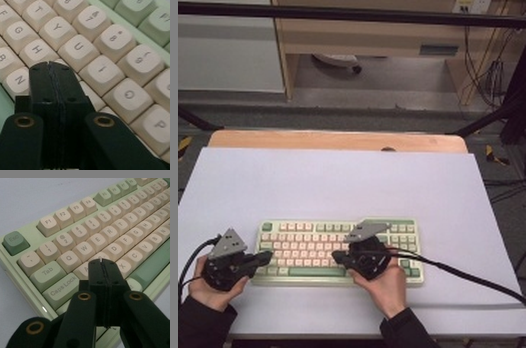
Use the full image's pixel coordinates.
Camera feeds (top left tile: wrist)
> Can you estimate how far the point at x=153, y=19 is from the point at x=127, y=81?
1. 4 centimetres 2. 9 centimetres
1. 4 centimetres
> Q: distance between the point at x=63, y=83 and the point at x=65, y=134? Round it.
2 centimetres
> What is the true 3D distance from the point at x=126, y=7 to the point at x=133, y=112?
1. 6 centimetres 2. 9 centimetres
1. 6 centimetres
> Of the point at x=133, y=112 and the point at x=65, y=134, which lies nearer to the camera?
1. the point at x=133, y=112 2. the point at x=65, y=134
2. the point at x=65, y=134
